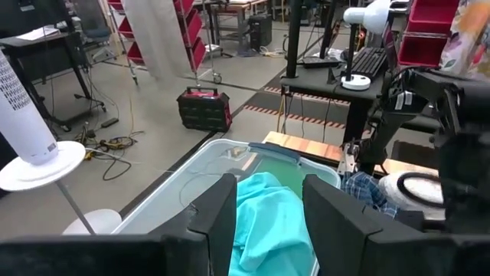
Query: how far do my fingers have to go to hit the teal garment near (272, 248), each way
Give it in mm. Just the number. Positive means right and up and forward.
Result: 35, -276, 252
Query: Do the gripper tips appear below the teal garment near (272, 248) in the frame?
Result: no
